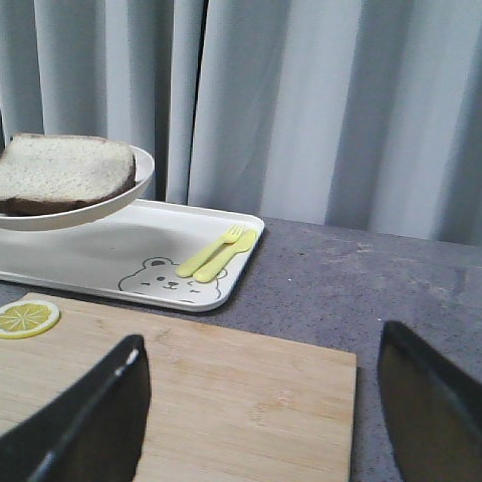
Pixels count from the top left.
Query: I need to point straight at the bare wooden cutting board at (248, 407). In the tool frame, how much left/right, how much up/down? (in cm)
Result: left: 1.2 centimeters; down: 18.3 centimeters
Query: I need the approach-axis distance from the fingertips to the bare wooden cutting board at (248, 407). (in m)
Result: roughly 0.202 meters
